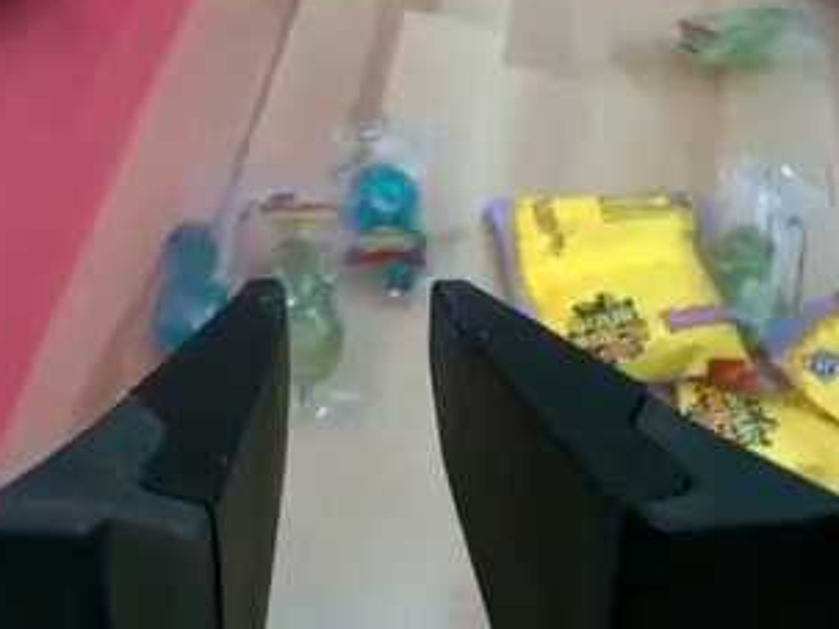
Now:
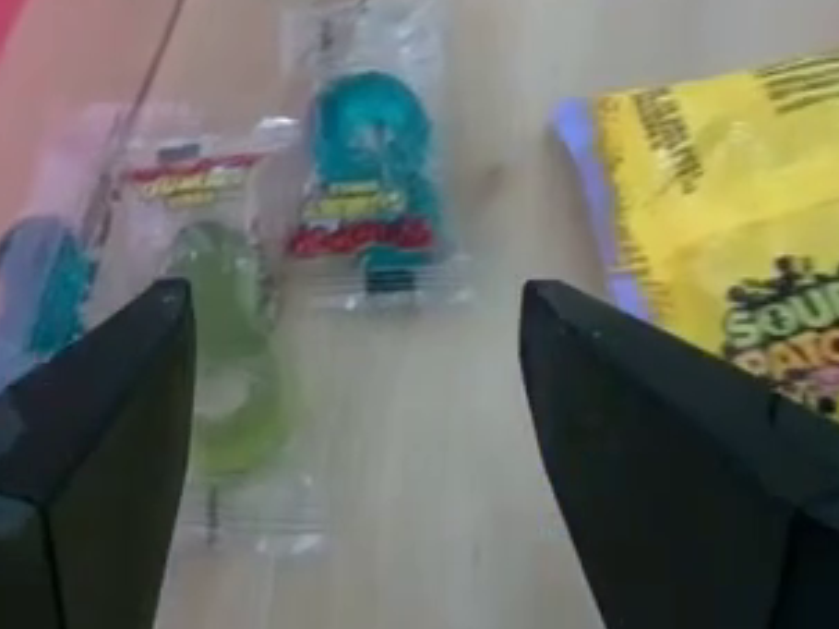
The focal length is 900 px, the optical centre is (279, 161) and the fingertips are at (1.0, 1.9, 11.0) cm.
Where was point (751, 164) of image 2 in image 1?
[588, 247]
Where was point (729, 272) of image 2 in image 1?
[573, 298]
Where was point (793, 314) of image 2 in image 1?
[601, 320]
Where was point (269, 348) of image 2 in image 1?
[336, 311]
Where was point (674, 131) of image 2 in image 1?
[551, 224]
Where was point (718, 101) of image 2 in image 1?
[575, 211]
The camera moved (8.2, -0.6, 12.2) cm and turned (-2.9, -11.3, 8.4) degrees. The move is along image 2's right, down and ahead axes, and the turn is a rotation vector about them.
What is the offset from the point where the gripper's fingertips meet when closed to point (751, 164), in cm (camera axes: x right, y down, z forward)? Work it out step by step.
In image 1: (588, 247)
Lens distortion: small
Without the rotation = (588, 247) rotated by (2.9, 11.3, -8.4) degrees = (809, 143)
Shift in x = 809 - 751 = 58 px
Pixels from centre = 809 - 279 = 530 px
Depth = (focal length · move right - pixels from centre · move ahead) / shift = (900 · 8.2 - 530 · 12.2) / 58 = (7380 - 6466) / 58 = 914 / 58 = 15.8 cm
Right of the camera = (x - centre x) · depth / focal length = (751 - 279) · 15.8 / 900 = 8.3 cm
Down from the camera = (y - centre y) · depth / focal length = (164 - 161) · 15.8 / 900 = 0.1 cm
From the fingertips = (right, down, depth) - fingertips = (8.3, 0.1, 15.8) - (1.0, 1.9, 11.0) = (7.3, -1.8, 4.8) cm
If I closed now, would that point be between the fingertips? no
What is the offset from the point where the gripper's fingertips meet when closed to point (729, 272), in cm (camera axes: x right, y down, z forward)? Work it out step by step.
In image 1: (573, 298)
Lens distortion: small
Without the rotation = (573, 298) rotated by (2.9, 11.3, -8.4) degrees = (799, 200)
Shift in y = 200 - 272 = -72 px
Pixels from centre = 200 - 161 = 39 px
Depth = (focal length · move down - pixels from centre · move ahead) / shift = (900 · (-0.6) - 39 · 12.2) / (-72) = (-540 - 475.8) / (-72) = -1015.8 / (-72) = 14.1 cm
Right of the camera = (x - centre x) · depth / focal length = (729 - 279) · 14.1 / 900 = 7.0 cm
Down from the camera = (y - centre y) · depth / focal length = (272 - 161) · 14.1 / 900 = 1.7 cm
From the fingertips = (right, down, depth) - fingertips = (7.0, 1.7, 14.1) - (1.0, 1.9, 11.0) = (6.0, -0.2, 3.1) cm
If I closed now, would that point be between the fingertips? no
